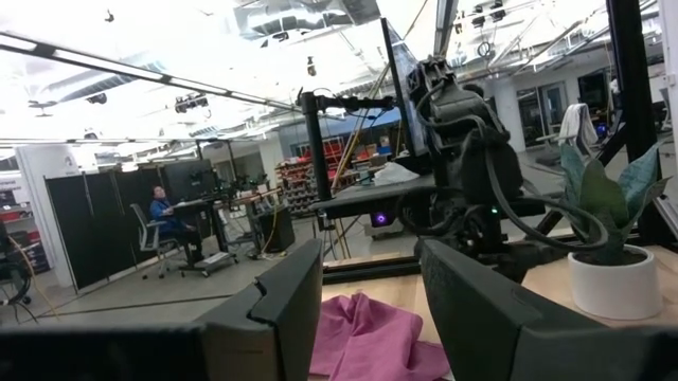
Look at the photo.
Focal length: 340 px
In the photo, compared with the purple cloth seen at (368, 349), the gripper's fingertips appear higher.
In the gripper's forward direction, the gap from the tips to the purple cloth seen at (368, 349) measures 11 inches.
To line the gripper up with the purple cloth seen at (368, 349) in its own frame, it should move 1 inch right and 12 inches down.
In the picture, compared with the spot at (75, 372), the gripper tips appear higher.
